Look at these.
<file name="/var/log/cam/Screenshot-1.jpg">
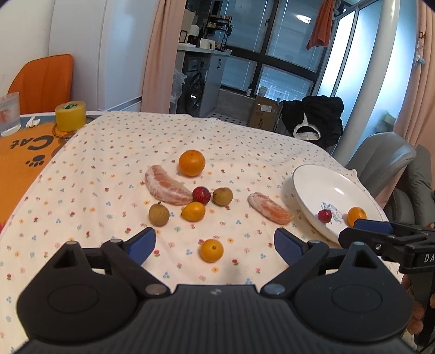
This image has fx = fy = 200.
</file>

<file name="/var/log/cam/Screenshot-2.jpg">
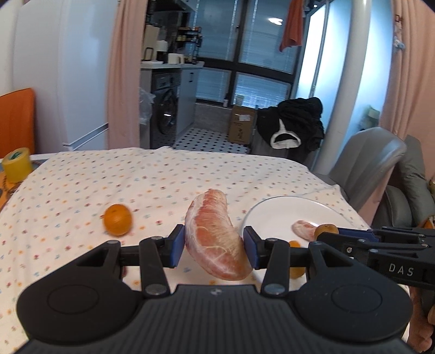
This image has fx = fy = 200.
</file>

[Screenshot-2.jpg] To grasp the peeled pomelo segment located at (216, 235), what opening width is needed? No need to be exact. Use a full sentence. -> The width of the peeled pomelo segment located at (216, 235) is 4 cm.
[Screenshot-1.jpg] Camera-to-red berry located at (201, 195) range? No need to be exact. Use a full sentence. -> The red berry located at (201, 195) lies at roughly 27 cm from the camera.
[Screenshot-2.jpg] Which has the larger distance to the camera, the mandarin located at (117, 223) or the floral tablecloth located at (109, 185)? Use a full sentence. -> Of the mandarin located at (117, 223) and the floral tablecloth located at (109, 185), the more distant from the viewpoint is the floral tablecloth.
